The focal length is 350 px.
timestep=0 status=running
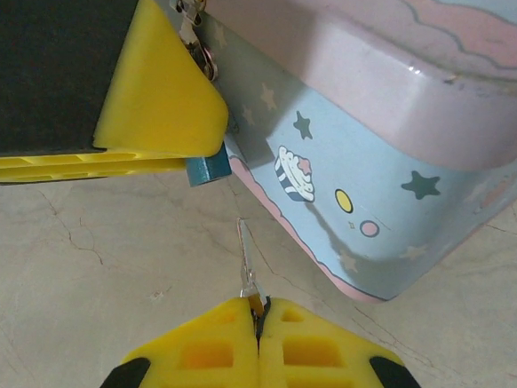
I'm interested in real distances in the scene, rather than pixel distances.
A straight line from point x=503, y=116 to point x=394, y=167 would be 19 mm long.
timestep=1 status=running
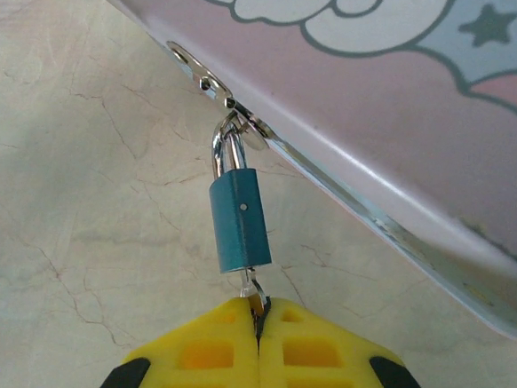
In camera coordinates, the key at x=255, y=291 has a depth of 89 mm.
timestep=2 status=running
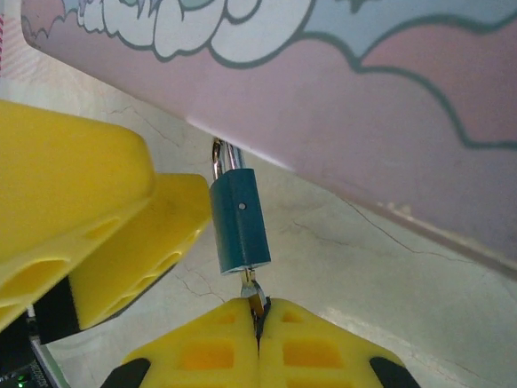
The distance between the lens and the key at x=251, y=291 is 88 mm.
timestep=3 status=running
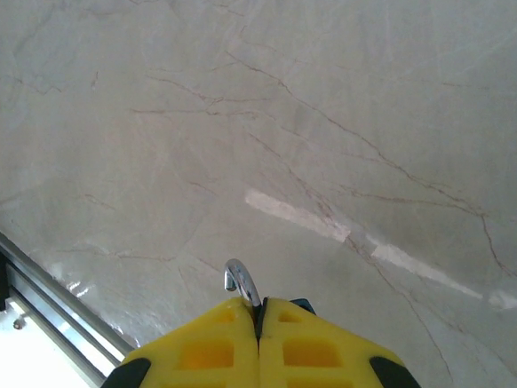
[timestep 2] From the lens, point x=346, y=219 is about 120 mm away.
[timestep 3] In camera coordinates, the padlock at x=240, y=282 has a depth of 94 mm.
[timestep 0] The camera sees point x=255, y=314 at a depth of 83 mm.
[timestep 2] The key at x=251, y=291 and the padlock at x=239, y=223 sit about 18 mm from each other.
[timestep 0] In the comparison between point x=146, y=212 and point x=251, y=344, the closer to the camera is point x=251, y=344.
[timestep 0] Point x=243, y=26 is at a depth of 82 mm.
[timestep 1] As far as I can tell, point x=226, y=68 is 68 mm from the camera.
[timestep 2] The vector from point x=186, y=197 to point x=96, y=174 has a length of 55 mm.
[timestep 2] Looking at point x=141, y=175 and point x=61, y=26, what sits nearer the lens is point x=141, y=175.
